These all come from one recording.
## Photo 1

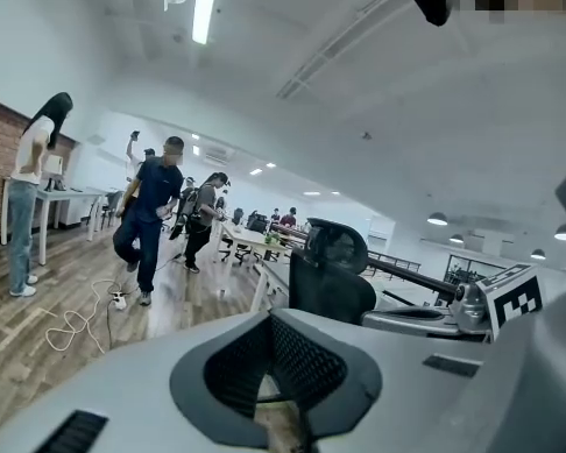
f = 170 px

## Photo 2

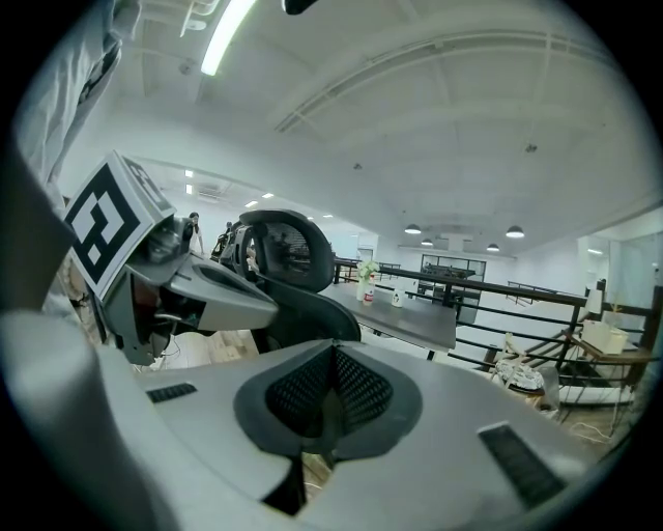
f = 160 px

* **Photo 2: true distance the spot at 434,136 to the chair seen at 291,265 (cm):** 344
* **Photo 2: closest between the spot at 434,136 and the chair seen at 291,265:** chair seen at 291,265
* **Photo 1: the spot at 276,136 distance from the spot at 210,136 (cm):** 115
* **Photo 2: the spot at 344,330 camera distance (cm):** 23
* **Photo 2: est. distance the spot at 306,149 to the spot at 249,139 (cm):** 118
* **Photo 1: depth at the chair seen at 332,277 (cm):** 61
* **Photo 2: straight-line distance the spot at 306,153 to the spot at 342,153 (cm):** 79
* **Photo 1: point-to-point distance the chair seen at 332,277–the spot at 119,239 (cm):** 163
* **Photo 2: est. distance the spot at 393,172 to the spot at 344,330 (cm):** 409
